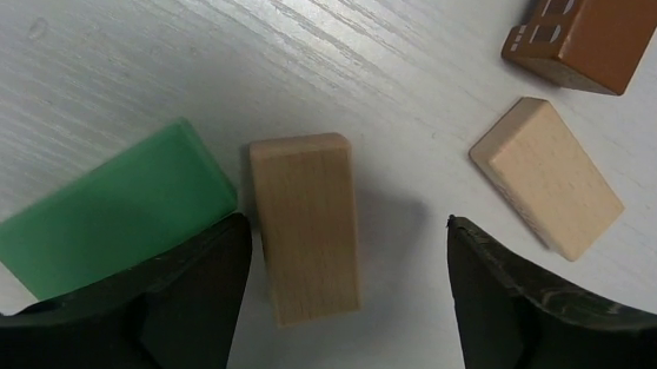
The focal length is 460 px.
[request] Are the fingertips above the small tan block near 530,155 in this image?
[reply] No.
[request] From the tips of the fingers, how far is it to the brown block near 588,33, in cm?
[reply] 9.3 centimeters.
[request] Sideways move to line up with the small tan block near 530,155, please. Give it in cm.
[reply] Right: 6.2 centimeters.
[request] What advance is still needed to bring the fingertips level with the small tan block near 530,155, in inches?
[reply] 0.9 inches.
